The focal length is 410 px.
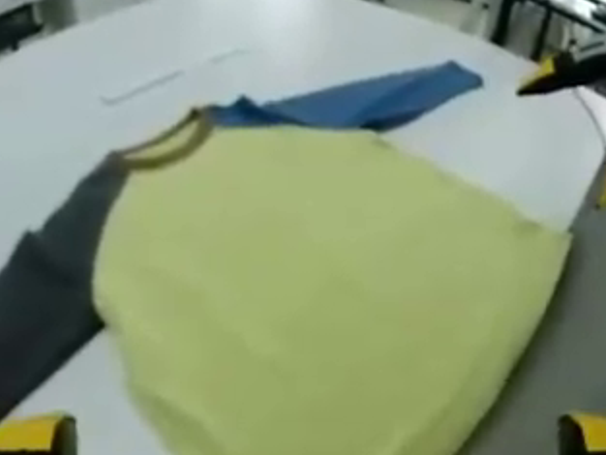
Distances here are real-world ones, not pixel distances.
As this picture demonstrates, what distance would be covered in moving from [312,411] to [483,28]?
2.616m

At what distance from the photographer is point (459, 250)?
338 millimetres

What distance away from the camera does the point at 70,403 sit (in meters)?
0.234

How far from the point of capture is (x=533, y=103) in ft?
1.870

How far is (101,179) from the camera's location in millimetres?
403

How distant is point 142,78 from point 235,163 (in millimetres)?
314

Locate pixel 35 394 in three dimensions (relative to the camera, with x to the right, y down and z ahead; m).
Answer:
(-0.196, 0.118, 0.235)

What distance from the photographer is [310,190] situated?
391 millimetres

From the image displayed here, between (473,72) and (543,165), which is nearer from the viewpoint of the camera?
(543,165)

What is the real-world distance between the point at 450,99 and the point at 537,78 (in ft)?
0.796

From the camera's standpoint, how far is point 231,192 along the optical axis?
0.387m

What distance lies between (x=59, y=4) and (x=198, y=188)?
254.3 centimetres

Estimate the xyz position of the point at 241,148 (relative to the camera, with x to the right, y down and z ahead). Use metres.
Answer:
(-0.068, -0.087, 0.442)

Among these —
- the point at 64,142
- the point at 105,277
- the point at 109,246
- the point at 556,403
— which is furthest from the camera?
the point at 64,142

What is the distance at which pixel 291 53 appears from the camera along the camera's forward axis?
0.657m

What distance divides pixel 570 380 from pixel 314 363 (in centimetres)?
19.6

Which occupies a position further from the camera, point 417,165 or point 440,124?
point 440,124

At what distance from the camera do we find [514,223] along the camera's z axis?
14.29 inches

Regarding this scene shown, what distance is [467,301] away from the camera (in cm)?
30.1

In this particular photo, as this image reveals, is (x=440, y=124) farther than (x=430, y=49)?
No

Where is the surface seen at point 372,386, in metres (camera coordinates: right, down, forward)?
(0.045, 0.103, 0.252)

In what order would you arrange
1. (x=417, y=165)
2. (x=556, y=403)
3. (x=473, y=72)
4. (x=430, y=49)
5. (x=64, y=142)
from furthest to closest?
1. (x=430, y=49)
2. (x=473, y=72)
3. (x=64, y=142)
4. (x=417, y=165)
5. (x=556, y=403)

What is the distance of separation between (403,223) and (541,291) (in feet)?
0.451
